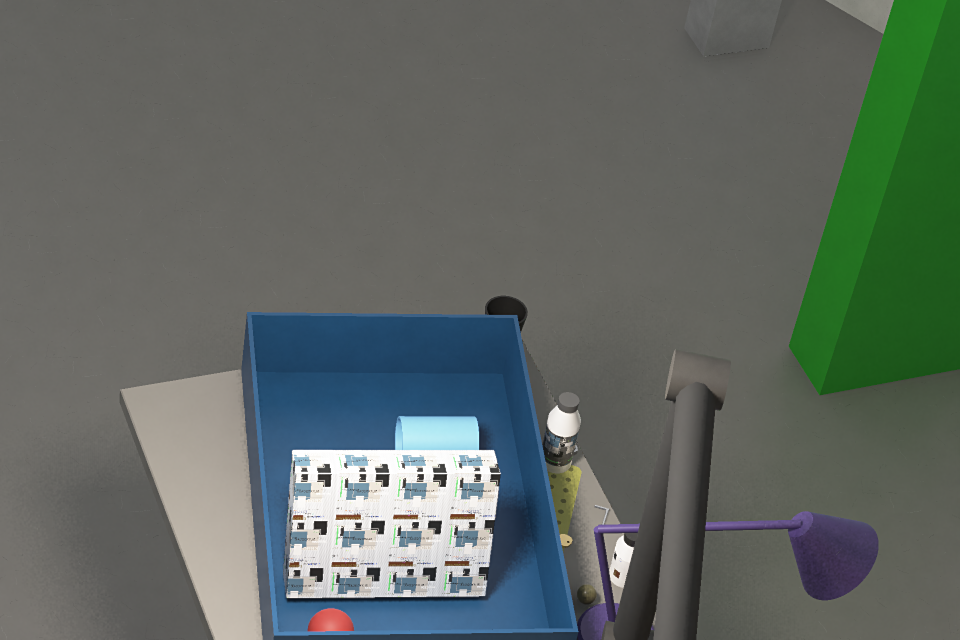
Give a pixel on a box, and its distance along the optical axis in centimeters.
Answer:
(390,523), 337.3 centimeters

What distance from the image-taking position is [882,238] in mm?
4693

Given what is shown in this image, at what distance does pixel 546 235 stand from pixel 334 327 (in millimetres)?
1571

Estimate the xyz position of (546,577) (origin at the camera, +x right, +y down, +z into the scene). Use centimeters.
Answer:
(9.2, 35.5, 347.1)

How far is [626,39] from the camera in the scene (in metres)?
5.738

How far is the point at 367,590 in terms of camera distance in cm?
342.4

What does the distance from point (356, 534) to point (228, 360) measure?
58.86 inches

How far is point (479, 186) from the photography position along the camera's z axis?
17.365 feet

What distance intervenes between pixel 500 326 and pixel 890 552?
128.0 cm

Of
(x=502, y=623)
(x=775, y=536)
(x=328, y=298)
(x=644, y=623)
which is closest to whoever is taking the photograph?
(x=644, y=623)

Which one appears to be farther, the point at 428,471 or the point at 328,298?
the point at 328,298

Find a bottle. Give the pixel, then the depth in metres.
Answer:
(561,433), 3.612 metres

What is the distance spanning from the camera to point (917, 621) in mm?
4573

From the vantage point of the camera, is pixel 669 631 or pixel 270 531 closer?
pixel 669 631

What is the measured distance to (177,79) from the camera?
213.23 inches

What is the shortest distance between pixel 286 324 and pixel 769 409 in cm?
152.0

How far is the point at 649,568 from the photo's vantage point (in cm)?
314.7

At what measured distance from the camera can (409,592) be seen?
135.30 inches

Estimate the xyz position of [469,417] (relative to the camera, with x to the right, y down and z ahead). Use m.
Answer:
(-0.015, 0.141, 3.629)
